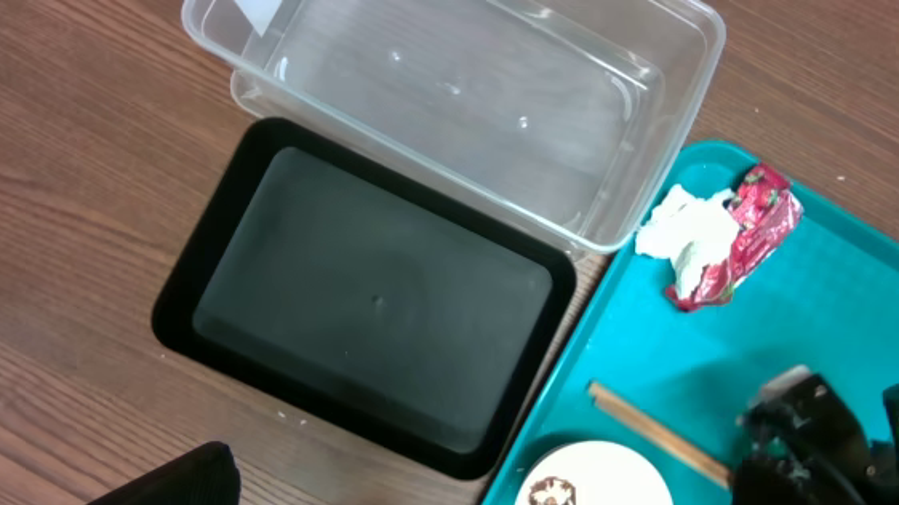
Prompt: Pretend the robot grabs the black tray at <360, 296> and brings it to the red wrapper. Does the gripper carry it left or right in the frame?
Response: right

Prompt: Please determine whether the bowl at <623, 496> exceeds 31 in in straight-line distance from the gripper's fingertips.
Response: No.

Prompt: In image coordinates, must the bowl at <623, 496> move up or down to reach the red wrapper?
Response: up

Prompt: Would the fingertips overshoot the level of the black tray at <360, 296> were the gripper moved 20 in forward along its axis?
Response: Yes.

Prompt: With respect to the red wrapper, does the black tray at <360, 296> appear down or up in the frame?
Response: down

